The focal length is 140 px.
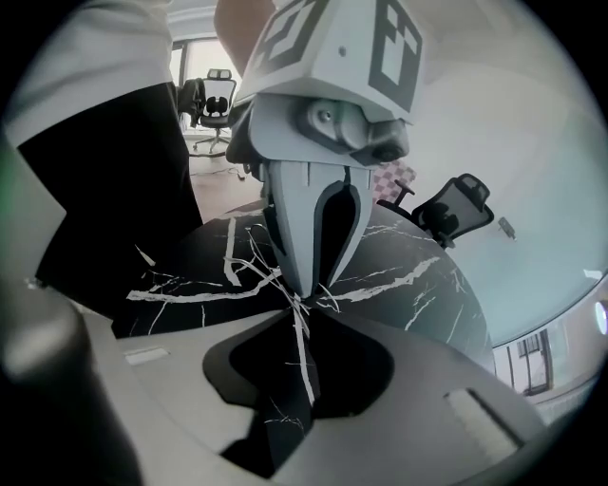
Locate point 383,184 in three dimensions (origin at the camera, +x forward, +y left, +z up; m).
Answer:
(1.110, -0.697, 0.477)

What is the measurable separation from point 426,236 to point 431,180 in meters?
1.569

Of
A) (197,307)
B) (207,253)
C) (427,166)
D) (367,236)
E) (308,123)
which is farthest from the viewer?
(427,166)

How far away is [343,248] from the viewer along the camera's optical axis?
126mm

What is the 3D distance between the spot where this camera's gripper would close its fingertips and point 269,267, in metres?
0.072

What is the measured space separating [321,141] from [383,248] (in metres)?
0.241

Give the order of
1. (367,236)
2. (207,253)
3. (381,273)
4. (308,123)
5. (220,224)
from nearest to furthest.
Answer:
(308,123)
(207,253)
(220,224)
(381,273)
(367,236)

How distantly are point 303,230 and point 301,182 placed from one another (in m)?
0.032

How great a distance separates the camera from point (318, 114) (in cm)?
6.2

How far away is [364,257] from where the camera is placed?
22.3 centimetres

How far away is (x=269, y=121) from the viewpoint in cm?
6.0

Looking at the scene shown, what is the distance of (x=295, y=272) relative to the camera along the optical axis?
107mm

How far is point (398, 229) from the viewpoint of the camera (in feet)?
1.071

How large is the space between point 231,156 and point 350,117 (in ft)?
0.291

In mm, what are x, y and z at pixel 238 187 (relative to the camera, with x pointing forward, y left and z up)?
(1380, 680, 544)

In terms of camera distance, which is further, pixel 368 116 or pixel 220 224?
pixel 220 224

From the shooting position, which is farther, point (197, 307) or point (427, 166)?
point (427, 166)

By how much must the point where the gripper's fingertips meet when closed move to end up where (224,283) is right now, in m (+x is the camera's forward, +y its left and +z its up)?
(0.031, 0.077, 0.006)

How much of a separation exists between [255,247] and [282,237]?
93mm

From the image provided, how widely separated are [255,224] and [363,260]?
177mm

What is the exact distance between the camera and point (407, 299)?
0.192 m

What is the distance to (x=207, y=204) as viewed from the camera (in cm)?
110.9

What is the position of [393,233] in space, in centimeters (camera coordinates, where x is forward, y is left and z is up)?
(30.3, -21.2, 1.2)

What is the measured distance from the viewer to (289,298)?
5.89 inches

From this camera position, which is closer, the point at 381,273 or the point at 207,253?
the point at 207,253

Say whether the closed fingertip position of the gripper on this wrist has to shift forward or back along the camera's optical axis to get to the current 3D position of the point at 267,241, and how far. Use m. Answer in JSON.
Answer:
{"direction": "forward", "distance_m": 0.082}

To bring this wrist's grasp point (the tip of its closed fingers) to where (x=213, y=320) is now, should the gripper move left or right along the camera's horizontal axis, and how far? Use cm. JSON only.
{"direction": "left", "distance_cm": 7.9}
